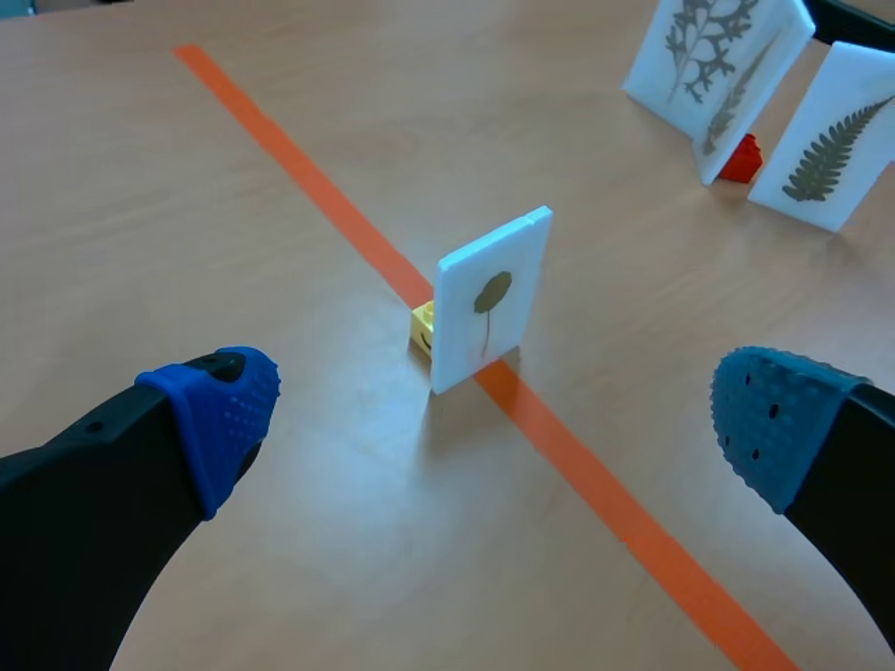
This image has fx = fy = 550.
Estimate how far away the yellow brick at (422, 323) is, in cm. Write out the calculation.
Real span ≈ 2.2 cm
Opposite edges: (421, 348), (423, 303)
Span in pixels = √((423 - 421)² + (348 - 303)²) = 45 px
Depth = focal length × real span / span in pixels = 550 × 2.2 / 45 = 26.9 cm
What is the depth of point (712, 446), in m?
0.259
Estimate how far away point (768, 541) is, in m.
0.234
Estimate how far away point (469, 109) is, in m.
0.409
